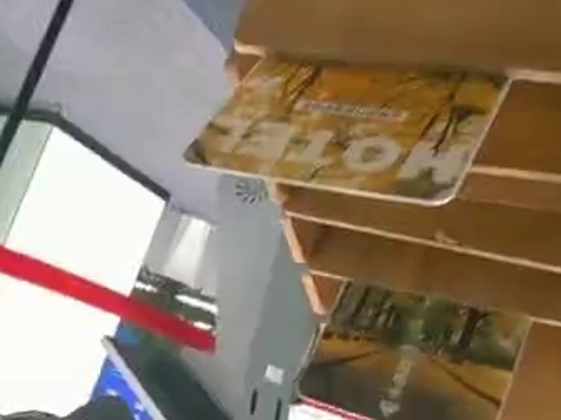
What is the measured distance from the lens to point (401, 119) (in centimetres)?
13.5

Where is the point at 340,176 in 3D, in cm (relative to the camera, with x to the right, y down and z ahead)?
(1.0, -0.5, 12.7)

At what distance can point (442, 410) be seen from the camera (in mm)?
178

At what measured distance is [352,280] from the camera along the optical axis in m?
0.207

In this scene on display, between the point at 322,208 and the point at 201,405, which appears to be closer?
the point at 322,208

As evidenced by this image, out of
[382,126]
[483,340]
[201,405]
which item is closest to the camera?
[382,126]

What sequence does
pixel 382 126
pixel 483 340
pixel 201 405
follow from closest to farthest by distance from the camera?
pixel 382 126, pixel 483 340, pixel 201 405

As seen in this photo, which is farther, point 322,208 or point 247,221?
point 247,221

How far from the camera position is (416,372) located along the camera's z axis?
18.6 cm

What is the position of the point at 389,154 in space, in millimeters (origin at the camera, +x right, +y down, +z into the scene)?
(18, -9, 129)

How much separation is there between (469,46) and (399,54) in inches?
0.51

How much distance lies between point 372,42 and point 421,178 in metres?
0.038

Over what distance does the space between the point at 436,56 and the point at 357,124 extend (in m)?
0.020

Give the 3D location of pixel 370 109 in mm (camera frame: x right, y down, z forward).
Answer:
(16, -18, 139)

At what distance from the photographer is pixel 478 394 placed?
0.178 meters

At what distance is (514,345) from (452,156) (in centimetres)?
7.9

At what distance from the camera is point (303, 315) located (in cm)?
149.5

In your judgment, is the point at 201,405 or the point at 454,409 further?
the point at 201,405

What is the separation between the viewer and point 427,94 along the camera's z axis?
139 millimetres

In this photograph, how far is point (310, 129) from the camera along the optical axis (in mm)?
139

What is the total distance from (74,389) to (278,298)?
2.937 meters

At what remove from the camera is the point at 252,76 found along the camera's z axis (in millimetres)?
156

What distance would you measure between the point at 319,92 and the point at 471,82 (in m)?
0.029
